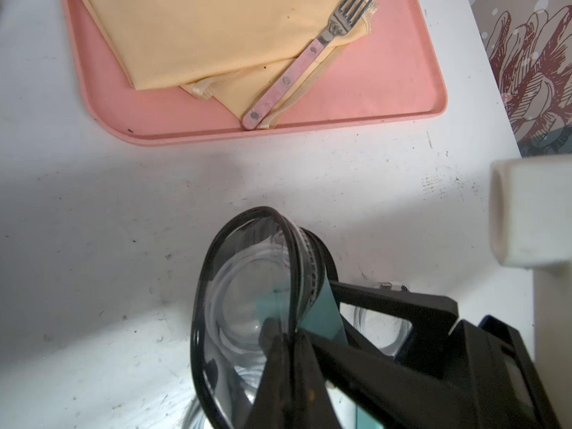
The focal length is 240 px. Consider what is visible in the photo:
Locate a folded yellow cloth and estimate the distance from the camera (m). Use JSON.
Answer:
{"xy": [207, 37], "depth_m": 0.186}

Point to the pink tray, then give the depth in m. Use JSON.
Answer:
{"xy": [393, 93], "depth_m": 0.282}

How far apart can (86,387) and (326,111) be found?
26.3 cm

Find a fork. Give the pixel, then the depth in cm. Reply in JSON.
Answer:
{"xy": [299, 63], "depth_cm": 21.7}

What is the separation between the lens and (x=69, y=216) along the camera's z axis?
0.488 feet

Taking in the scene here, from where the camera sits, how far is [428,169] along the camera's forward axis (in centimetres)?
29.1

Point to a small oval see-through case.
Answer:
[243, 281]

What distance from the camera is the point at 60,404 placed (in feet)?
0.444

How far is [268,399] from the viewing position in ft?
0.213

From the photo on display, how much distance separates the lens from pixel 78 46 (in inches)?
6.01

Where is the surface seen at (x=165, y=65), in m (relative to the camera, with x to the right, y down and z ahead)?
(-0.083, -0.096, 0.166)

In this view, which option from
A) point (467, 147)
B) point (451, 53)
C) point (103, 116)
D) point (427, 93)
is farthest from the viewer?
point (451, 53)

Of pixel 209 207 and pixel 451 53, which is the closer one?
pixel 209 207

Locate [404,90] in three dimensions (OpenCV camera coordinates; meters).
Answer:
(0.144, -0.141, 0.290)

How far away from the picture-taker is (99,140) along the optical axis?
0.527 feet

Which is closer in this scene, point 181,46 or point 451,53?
point 181,46

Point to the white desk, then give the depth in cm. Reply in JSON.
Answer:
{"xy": [58, 222], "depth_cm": 14.6}

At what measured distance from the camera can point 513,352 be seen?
0.102m

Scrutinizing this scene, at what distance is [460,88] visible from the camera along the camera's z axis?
1.146 ft

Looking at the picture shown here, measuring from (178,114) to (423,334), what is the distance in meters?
0.205

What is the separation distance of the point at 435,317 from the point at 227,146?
0.573ft

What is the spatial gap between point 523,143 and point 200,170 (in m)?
0.584
